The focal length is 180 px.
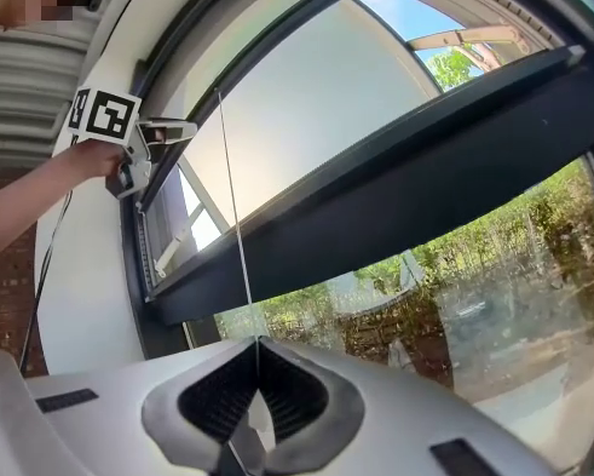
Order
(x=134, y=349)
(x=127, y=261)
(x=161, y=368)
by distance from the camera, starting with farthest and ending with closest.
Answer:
1. (x=127, y=261)
2. (x=134, y=349)
3. (x=161, y=368)

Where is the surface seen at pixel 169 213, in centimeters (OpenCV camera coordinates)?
(-42.6, -8.8, 52.6)

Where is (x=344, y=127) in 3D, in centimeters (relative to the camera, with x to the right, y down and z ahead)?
(13.7, -30.0, 46.8)

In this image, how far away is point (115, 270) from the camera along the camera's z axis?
0.34 meters

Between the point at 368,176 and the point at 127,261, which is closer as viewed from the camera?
the point at 368,176

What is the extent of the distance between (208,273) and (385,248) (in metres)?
0.23

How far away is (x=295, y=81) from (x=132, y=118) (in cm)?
46.9

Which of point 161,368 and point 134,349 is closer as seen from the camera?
point 161,368

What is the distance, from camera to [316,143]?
0.50 meters

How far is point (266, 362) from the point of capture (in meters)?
0.09

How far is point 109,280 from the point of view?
316 millimetres

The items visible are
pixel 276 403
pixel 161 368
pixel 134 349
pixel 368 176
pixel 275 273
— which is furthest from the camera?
pixel 134 349

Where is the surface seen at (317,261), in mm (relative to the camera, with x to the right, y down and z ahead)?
(20, 22, 174)

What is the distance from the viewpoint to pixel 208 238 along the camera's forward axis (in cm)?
61.7

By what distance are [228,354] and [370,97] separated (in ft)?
1.96

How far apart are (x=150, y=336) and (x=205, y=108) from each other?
1.703ft

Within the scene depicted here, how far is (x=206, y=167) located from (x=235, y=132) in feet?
0.59

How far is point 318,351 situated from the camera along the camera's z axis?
85 millimetres

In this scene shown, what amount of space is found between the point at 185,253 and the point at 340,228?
20.49 inches

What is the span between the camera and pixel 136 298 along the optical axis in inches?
13.24

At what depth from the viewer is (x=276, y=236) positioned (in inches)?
7.54

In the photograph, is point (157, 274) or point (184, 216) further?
point (184, 216)

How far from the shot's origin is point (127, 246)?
0.37 meters
